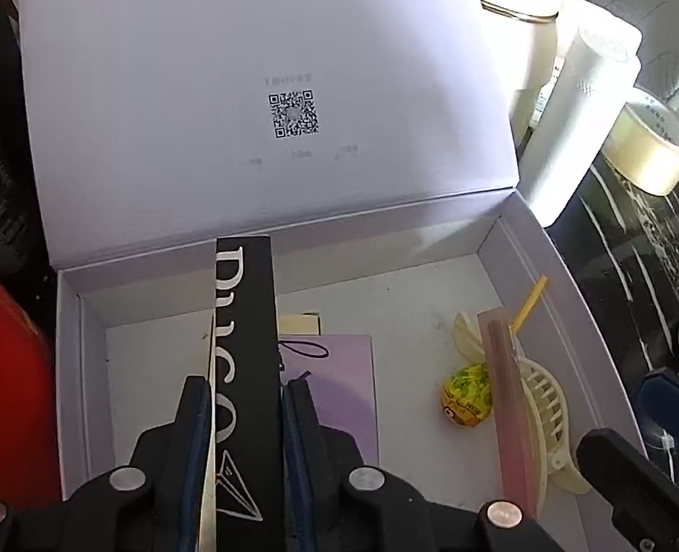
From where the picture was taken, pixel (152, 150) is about 16.6 cm away.
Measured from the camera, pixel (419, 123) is 19.7 cm away.
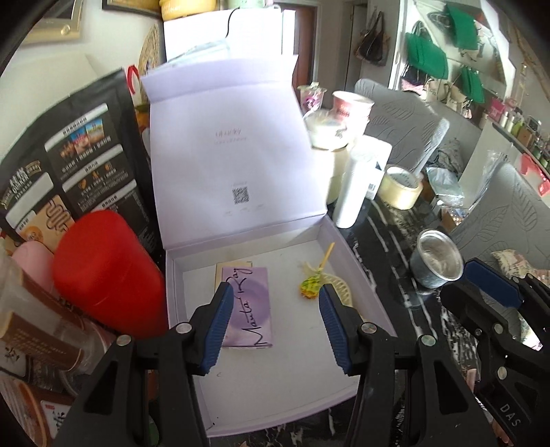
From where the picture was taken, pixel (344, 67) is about 211.7 cm away.
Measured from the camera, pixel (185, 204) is 24.6 cm away.
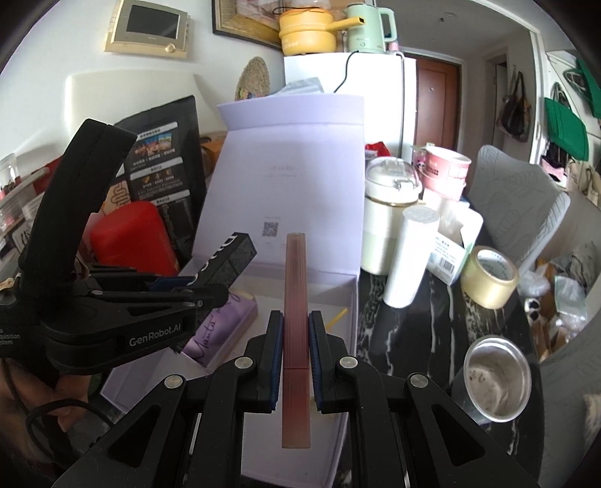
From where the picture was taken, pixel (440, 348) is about 22.5 cm away.
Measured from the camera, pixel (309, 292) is 28.6 cm away.
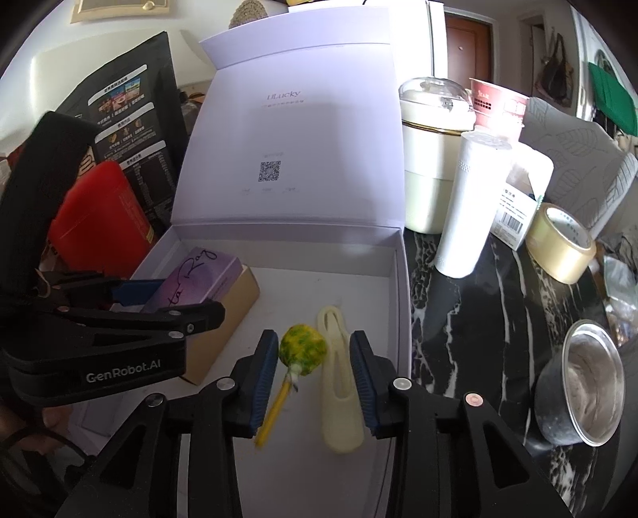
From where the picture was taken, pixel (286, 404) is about 14.9 cm away.
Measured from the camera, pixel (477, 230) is 16.9 cm away.
